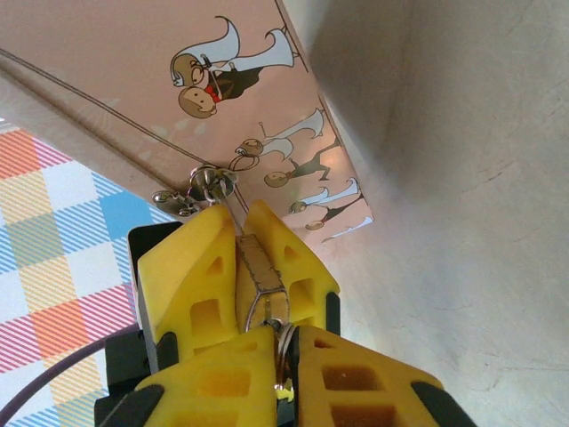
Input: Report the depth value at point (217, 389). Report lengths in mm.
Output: Roughly 73 millimeters from the viewpoint.
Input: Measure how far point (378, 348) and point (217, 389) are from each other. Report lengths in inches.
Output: The distance is about 13.2 inches.
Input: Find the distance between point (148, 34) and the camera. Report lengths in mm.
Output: Somewhere near 94 millimeters.
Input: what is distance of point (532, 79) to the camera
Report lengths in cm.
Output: Maybe 11.6 centimeters.
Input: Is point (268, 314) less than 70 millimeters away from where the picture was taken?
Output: no
